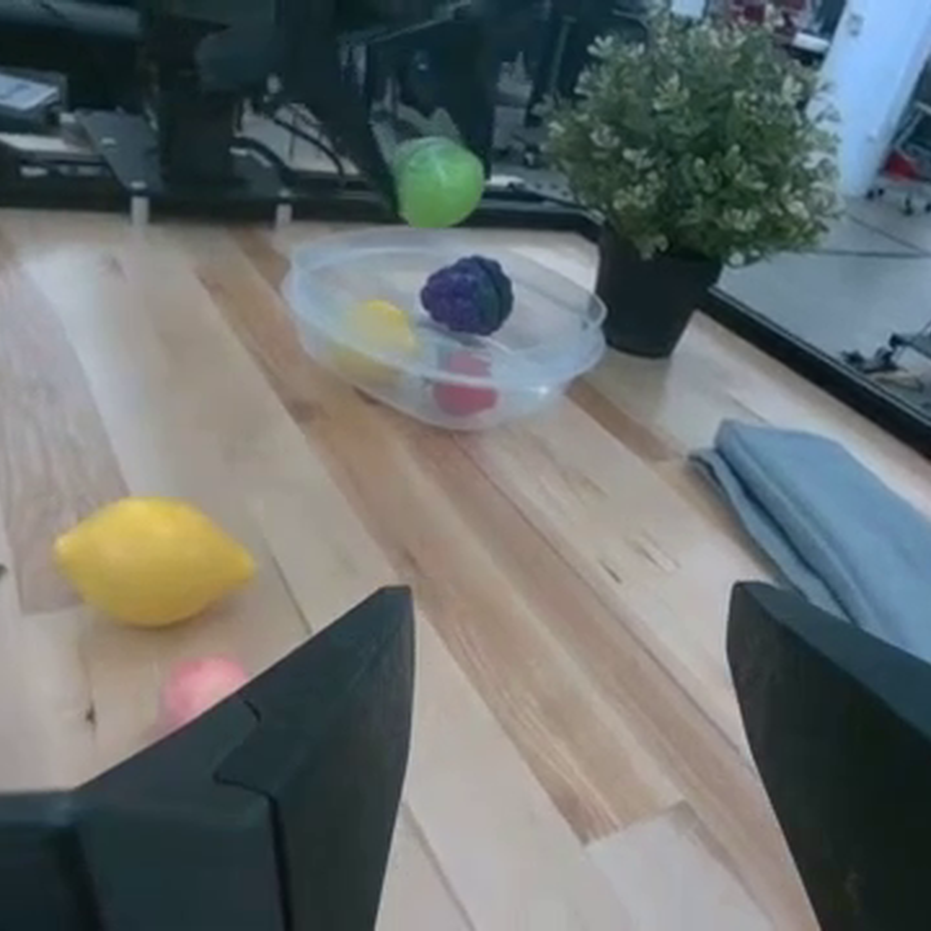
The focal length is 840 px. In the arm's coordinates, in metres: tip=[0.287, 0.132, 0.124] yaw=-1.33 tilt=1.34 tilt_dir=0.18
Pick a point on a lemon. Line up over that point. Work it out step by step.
Lemon: pixel (156, 565)
Going straight down, the gripper lands: below the image
Offset right in the image ~ -0.091 m
Offset up in the image ~ 0.125 m
Image right, in the arm's axes = (cos(yaw), sin(yaw)) = (cos(-1.33), sin(-1.33)) = (0.238, -0.971)
Image up, in the arm's axes = (-sin(yaw), cos(yaw)) = (0.971, 0.238)
Move = offset right * image right + offset up * image up = -0.091 * (0.238, -0.971) + 0.125 * (0.971, 0.238) = (0.100, 0.118) m
Goal = tip + move = (0.287, 0.132) + (0.100, 0.118) = (0.387, 0.250) m
Length of the move = sqrt(0.100**2 + 0.118**2) = 0.155 m
Lined up already (within 0.02 m)? 0.155 >= 0.02, so no
